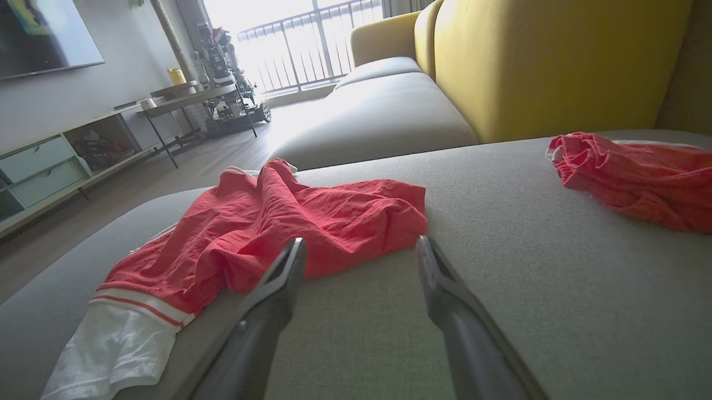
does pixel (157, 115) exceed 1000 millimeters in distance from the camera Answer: Yes
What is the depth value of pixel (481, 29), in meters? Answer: 0.588 meters
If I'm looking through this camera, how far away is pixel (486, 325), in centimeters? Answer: 6.9 centimeters
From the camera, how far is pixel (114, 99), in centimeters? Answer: 212.8 centimeters
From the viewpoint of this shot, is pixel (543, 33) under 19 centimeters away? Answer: No
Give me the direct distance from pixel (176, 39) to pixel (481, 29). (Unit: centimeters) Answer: 301.8 centimeters
